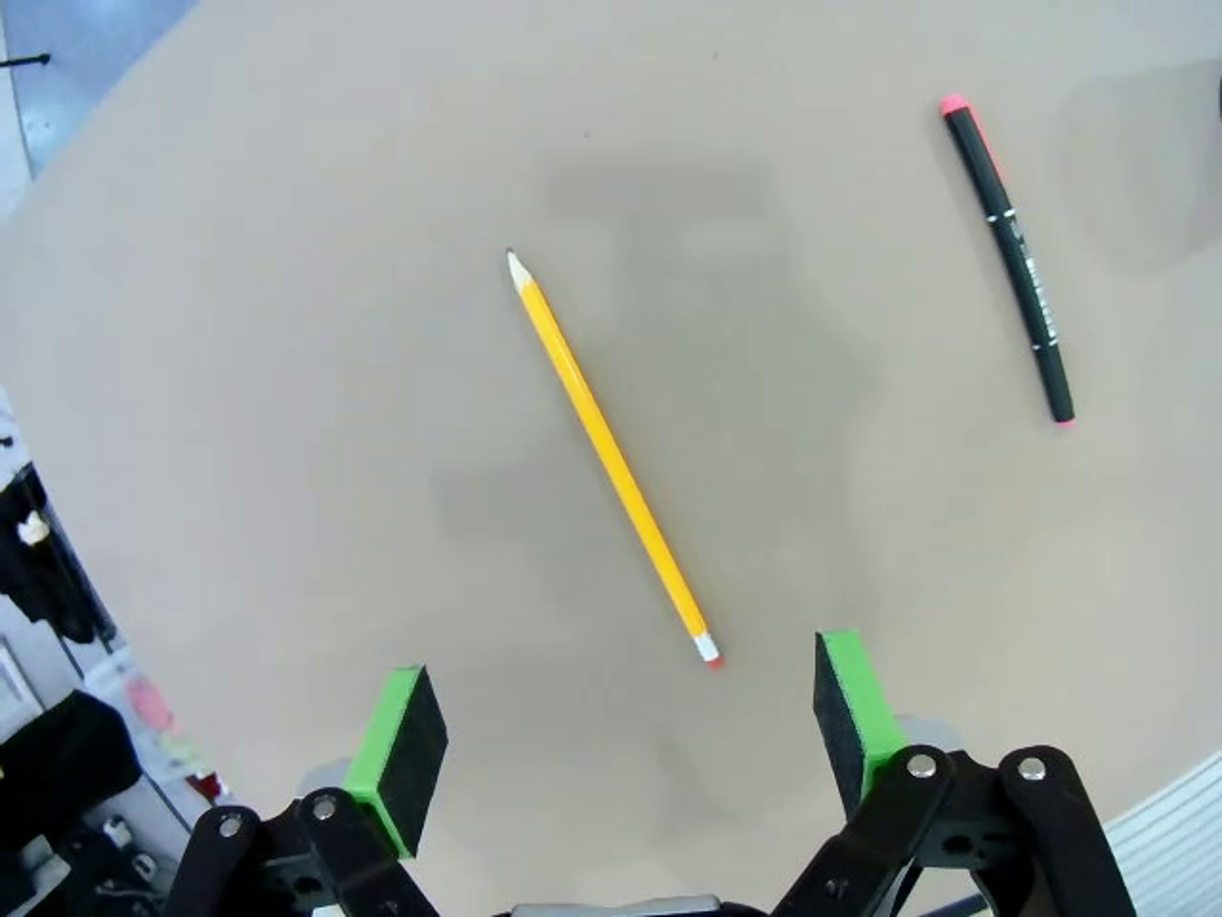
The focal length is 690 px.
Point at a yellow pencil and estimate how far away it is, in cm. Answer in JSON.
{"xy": [527, 287], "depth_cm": 24.8}
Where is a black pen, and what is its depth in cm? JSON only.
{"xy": [961, 119], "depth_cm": 21.0}
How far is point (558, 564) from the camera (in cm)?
28.2
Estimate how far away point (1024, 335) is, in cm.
23.6
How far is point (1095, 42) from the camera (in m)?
0.197
